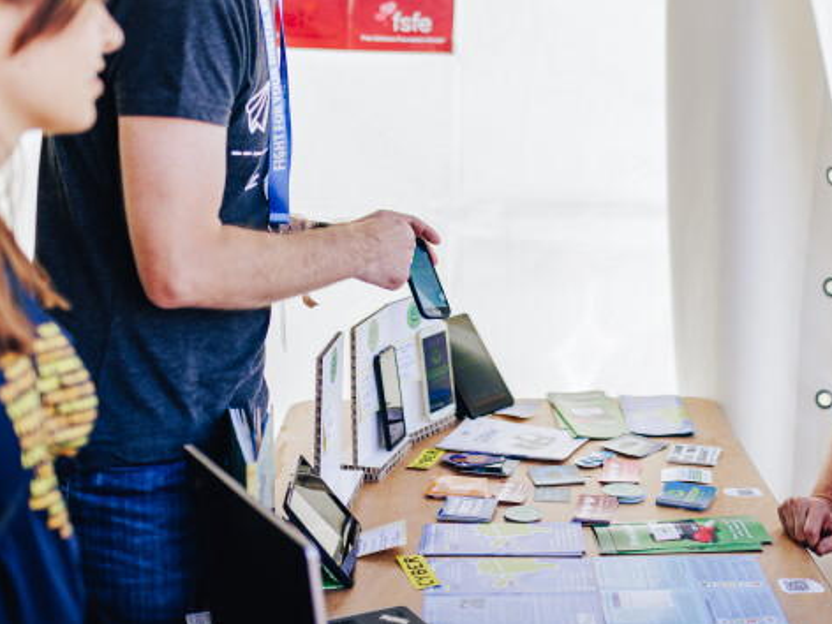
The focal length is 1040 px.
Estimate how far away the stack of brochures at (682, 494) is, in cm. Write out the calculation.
Edges: (660, 491), (713, 499)
Actual size ≈ 8.2 cm
Size in pixels = √((713 − 660)² + (499 − 491)²) = 54 px
Depth = focal length × actual size / size in pixels = 1040 × 8.2 / 54 = 157.9 cm
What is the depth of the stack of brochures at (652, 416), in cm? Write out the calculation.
Edges: (619, 397), (694, 432)
Actual size ≈ 15.6 cm
Size in pixels = √((694 − 619)² + (432 − 397)²) = 83 px
Depth = focal length × actual size / size in pixels = 1040 × 15.6 / 83 = 195.5 cm
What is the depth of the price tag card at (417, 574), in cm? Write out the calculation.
Edges: (407, 554), (429, 588)
Actual size ≈ 5.2 cm
Size in pixels = √((429 − 407)² + (588 − 554)²) = 40 px
Depth = focal length × actual size / size in pixels = 1040 × 5.2 / 40 = 135.2 cm
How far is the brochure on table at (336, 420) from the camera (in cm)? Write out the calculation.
Edges: (328, 341), (351, 506)
Actual size ≈ 23.9 cm
Size in pixels = √((351 − 328)² + (506 − 341)²) = 167 px
Depth = focal length × actual size / size in pixels = 1040 × 23.9 / 167 = 148.8 cm
